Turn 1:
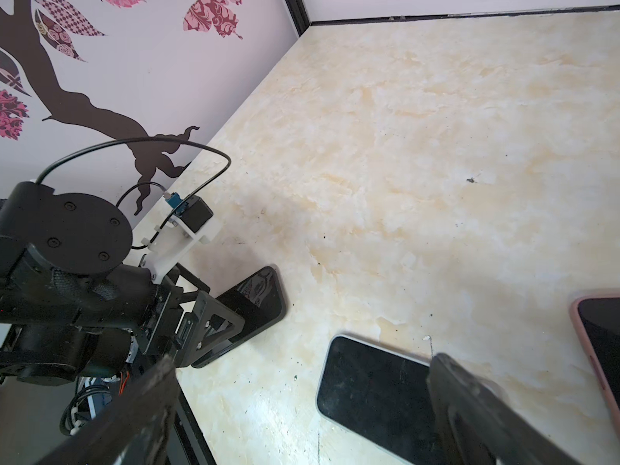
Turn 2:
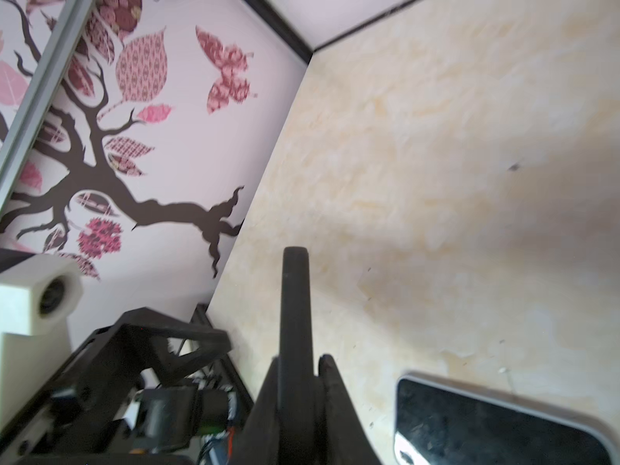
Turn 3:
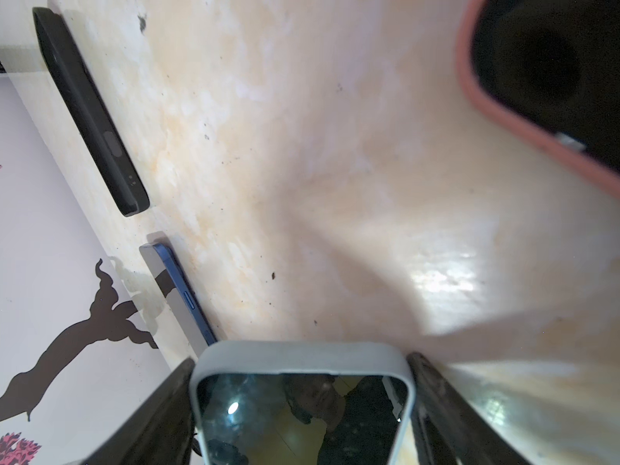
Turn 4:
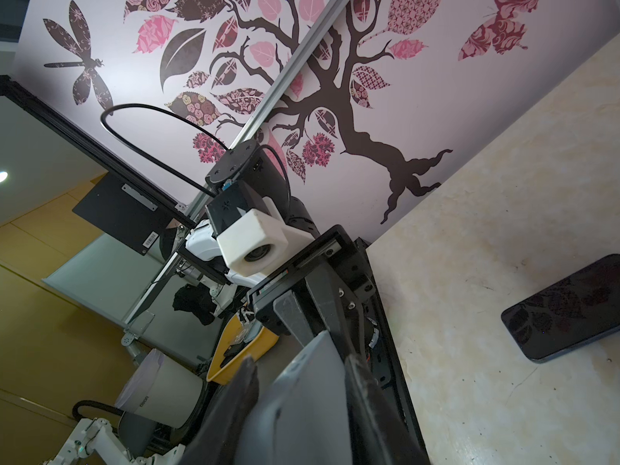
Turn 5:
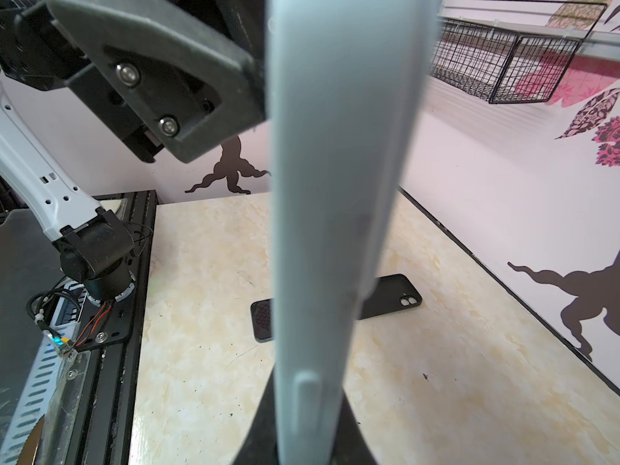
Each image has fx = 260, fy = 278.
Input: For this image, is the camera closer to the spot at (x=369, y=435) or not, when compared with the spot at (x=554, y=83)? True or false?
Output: True
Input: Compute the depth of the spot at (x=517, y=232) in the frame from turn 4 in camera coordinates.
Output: 436 millimeters
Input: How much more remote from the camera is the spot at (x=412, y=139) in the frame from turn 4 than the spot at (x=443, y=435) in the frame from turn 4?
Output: 309 millimeters
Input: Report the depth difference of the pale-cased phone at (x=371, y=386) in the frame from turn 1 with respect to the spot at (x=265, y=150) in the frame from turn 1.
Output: -248 millimeters
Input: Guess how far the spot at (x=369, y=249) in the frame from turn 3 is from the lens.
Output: 90 millimeters
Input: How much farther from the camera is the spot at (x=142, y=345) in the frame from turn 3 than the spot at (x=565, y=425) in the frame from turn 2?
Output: 421 millimeters
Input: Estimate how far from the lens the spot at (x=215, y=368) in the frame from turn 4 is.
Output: 927 millimeters
